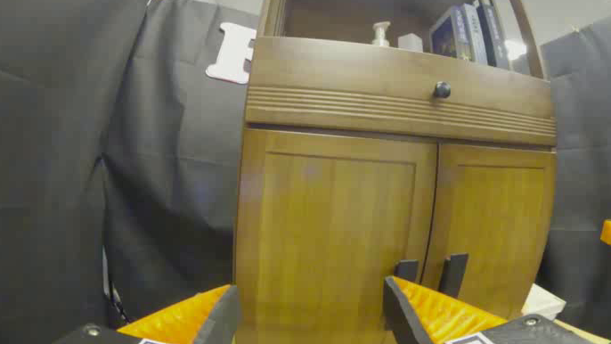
I'd like the distance from the camera to the round dark knob near <442, 90>. Give it in cm. Answer in JSON.

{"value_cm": 24.2}

Which is nearer to the camera, would you say: pixel <492, 126> or pixel <173, 331>? Answer in JSON.

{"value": "pixel <173, 331>"}

How far back from the lens is pixel <487, 198>, in cm? Answer in JSON.

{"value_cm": 25.4}

What's the distance from my viewpoint to pixel <309, 194>, in cm? Answer in JSON.

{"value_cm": 24.8}

Estimate the distance between the camera and pixel <275, 343>. Give it in cm. Answer in JSON.

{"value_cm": 24.8}

Pixel <370, 207>: more than 50 cm from the lens or not? Answer in JSON.

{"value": false}

Could you tell me how far apart pixel <264, 257> and the round dark knob near <442, 90> really are, in cm? Answer in JSON.

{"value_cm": 24.4}

how far away is pixel <264, 257> from the camera in this shot
Give it in cm. Answer in JSON.

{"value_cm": 24.6}

